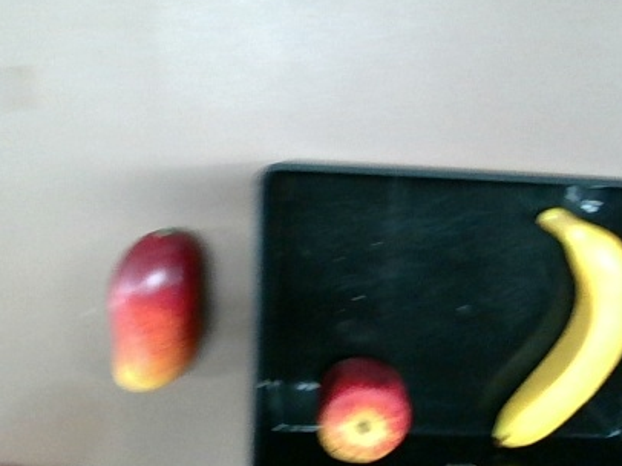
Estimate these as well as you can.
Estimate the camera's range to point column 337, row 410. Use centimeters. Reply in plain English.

The estimated depth of point column 337, row 410 from the camera is 42.2 cm.

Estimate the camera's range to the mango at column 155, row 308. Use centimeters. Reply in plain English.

The estimated depth of the mango at column 155, row 308 from the camera is 39.7 cm.

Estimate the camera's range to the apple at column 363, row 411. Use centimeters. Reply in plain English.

The estimated depth of the apple at column 363, row 411 from the camera is 42.0 cm.

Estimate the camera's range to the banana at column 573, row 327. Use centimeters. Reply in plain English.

The estimated depth of the banana at column 573, row 327 from the camera is 46.5 cm.

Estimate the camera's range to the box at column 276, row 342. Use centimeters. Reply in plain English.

The estimated depth of the box at column 276, row 342 from the camera is 46.9 cm.

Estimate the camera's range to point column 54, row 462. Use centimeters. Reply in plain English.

The estimated depth of point column 54, row 462 from the camera is 48.6 cm.

